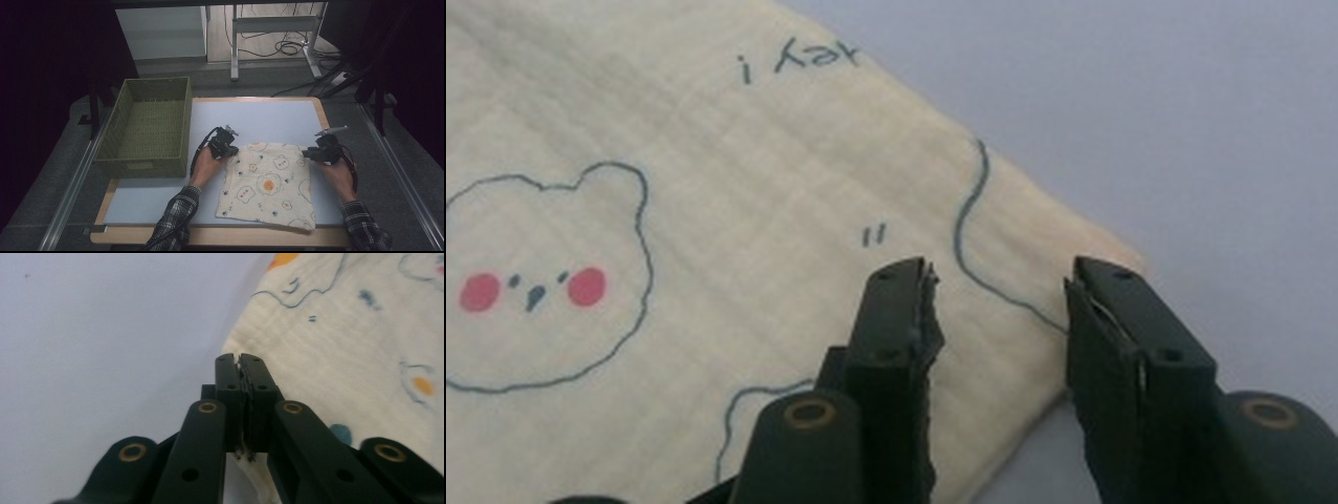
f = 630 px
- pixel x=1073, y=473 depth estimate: 12.1 cm
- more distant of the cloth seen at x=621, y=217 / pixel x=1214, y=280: The cloth seen at x=621, y=217
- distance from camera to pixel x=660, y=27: 17.9 cm
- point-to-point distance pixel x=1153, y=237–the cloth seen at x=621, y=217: 12.3 cm
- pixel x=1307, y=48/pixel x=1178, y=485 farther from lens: Pixel x=1307, y=48
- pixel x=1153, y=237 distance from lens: 13.9 cm
